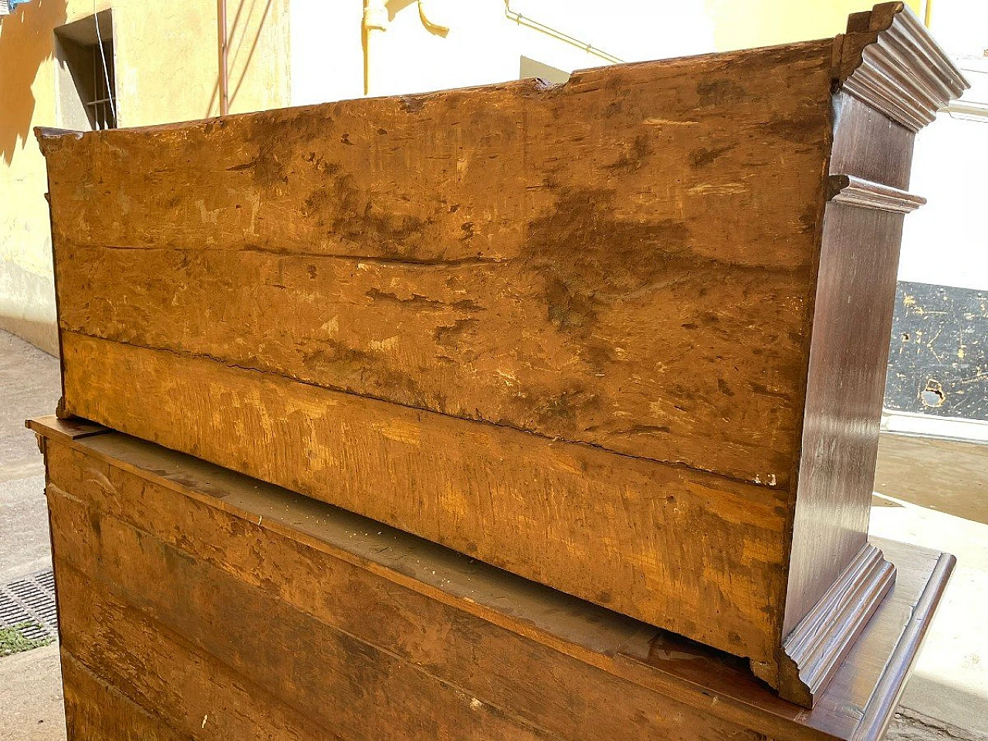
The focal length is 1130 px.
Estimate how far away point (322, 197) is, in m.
2.136
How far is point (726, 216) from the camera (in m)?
1.654
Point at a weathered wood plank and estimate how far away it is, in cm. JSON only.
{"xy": [490, 248], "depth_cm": 190.0}
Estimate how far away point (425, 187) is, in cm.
196.9
